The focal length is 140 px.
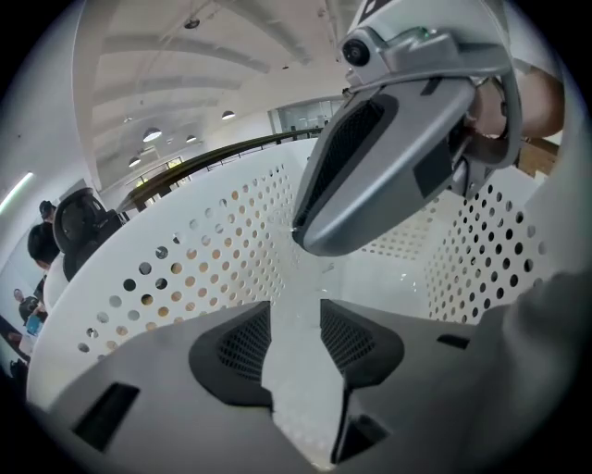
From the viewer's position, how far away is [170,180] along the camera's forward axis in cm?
56.6

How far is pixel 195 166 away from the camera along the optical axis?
2.260 feet

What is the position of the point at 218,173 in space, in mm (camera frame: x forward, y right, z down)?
(118, -72, -58)

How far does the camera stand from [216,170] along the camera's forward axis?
0.378 feet

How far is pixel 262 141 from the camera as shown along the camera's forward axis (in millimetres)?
1278

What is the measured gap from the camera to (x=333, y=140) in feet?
0.294

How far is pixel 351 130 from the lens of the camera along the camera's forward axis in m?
0.088

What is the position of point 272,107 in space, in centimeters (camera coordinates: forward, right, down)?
(432.3, -86.4, -493.5)

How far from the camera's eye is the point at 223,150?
87.9cm

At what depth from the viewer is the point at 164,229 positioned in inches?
3.24

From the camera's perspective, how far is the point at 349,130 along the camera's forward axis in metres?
0.087
